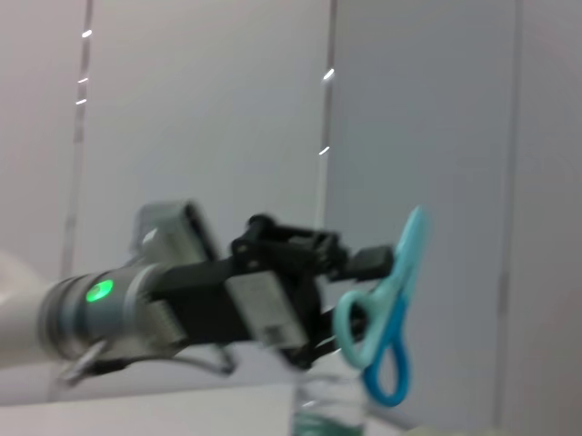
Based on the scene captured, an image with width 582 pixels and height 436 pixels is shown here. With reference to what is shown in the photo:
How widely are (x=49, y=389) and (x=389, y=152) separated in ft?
1.969

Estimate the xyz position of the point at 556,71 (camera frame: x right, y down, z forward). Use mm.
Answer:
(280, -160, 599)

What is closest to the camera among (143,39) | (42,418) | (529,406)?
(529,406)

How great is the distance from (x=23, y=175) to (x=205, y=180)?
26.5 centimetres

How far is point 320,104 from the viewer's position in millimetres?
1013

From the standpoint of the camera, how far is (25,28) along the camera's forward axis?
0.797 metres

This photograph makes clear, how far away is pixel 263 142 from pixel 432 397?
1.615ft

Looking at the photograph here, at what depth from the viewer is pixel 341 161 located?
0.964 m

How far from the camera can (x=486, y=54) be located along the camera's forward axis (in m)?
0.689

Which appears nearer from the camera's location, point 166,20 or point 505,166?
point 505,166

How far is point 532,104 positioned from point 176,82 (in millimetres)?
537

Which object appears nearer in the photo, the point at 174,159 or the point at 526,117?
the point at 526,117

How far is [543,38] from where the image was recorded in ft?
2.031

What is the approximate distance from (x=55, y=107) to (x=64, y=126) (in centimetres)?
3.0

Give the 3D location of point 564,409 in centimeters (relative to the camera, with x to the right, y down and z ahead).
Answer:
(26.9, 19.2, 56.0)

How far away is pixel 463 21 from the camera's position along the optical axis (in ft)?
2.397

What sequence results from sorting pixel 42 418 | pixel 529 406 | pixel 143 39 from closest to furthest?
pixel 529 406 → pixel 42 418 → pixel 143 39

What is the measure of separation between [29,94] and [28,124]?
45 mm

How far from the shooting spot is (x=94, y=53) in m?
0.840

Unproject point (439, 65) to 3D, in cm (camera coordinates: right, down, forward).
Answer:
(19.6, -21.2, 76.4)

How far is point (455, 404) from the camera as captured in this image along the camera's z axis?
0.691 m

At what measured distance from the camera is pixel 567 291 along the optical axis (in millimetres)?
569

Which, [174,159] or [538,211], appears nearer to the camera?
[538,211]
